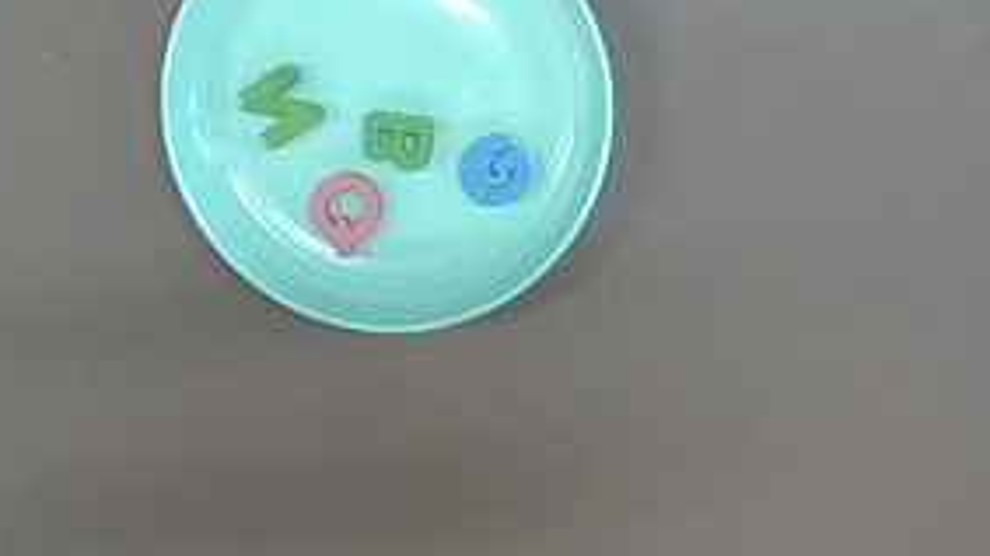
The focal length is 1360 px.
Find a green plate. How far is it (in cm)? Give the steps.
Pixel: (383, 75)
Edges: (162, 104), (610, 104)
Size in the image = 610 − 162 = 448 px
Physical size ≈ 19.7 cm
Distance from the camera = focal length × physical size / size in the image = 1360 × 19.7 / 448 = 59.8 cm
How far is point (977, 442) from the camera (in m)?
0.645
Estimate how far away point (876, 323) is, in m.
0.634
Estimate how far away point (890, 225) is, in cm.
62.5
